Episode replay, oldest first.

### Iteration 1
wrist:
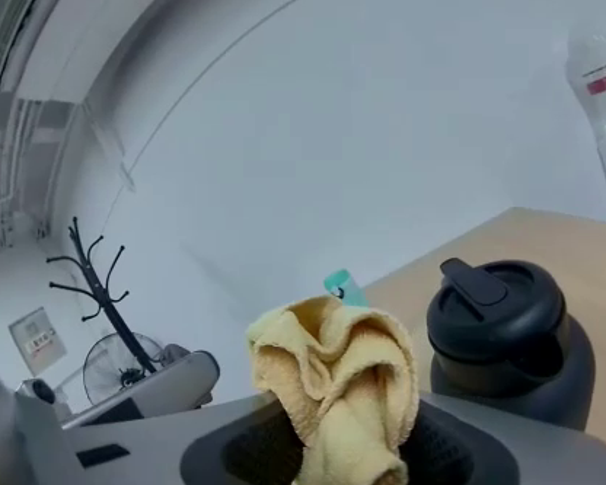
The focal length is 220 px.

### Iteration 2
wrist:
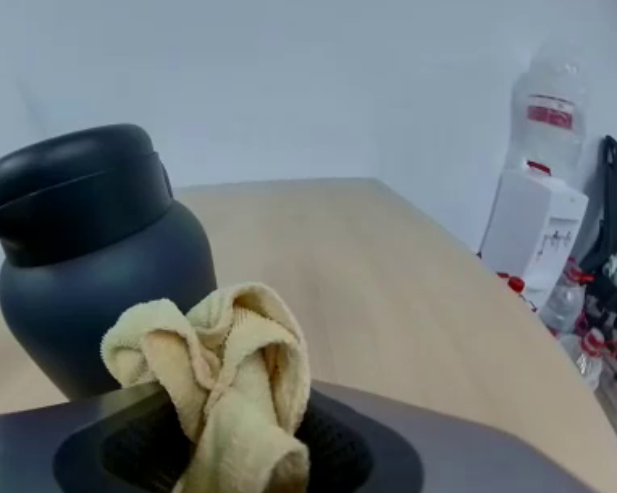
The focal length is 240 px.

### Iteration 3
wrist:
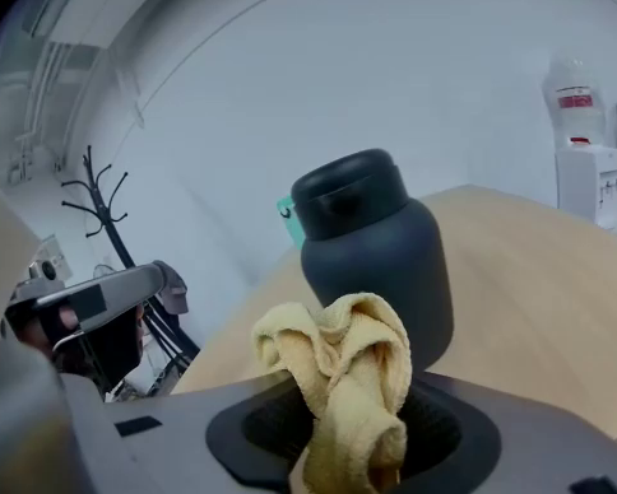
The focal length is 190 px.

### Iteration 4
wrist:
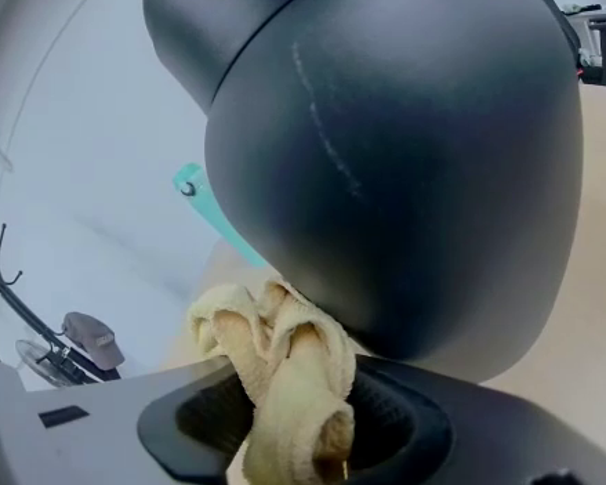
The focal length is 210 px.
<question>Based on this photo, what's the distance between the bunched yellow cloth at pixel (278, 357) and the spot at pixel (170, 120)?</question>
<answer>approx. 104.2cm</answer>
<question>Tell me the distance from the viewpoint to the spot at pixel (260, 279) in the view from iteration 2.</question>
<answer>approx. 36.7cm</answer>
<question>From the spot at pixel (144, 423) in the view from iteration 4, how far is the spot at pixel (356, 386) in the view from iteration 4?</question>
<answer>approx. 7.7cm</answer>
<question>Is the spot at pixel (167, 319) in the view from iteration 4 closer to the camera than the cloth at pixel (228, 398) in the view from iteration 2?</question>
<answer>no</answer>
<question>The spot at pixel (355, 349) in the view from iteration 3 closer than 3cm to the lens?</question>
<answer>no</answer>
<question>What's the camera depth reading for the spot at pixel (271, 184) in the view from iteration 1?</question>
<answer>approx. 110.9cm</answer>
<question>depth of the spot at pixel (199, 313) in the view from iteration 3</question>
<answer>approx. 178.0cm</answer>
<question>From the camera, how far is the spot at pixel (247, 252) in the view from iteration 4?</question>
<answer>approx. 41.4cm</answer>
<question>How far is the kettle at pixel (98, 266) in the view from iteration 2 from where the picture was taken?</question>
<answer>approx. 7.8cm</answer>
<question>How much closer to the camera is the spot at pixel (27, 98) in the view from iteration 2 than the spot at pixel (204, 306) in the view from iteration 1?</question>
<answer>84.3cm</answer>
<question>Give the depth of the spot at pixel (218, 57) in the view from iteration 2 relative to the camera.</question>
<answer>approx. 73.1cm</answer>
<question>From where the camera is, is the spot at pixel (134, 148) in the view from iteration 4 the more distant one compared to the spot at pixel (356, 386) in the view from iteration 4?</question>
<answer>yes</answer>
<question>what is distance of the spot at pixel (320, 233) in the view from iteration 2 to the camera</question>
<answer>approx. 51.7cm</answer>
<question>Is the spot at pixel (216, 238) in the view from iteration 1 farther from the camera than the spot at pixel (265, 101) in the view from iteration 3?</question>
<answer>yes</answer>
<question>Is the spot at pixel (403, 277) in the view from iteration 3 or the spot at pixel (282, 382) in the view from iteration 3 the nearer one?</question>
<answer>the spot at pixel (282, 382) in the view from iteration 3</answer>
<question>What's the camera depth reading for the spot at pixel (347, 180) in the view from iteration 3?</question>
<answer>approx. 12.7cm</answer>
